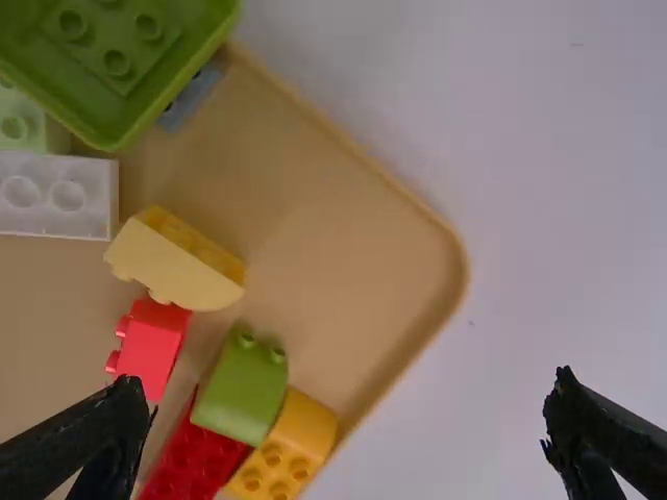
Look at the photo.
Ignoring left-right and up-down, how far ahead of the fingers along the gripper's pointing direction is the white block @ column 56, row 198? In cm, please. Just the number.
8.0
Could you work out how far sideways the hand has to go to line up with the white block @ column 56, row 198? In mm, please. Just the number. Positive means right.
-112
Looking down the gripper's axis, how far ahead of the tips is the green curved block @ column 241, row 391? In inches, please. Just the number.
2.5
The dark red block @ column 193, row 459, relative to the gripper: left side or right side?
left
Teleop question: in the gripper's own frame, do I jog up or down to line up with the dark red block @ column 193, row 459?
down
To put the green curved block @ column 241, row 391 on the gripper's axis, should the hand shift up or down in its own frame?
down
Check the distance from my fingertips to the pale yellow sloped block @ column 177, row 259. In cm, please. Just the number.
9.2
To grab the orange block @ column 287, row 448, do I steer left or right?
left
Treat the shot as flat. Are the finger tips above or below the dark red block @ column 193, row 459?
above
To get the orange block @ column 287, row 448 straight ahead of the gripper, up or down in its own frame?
down
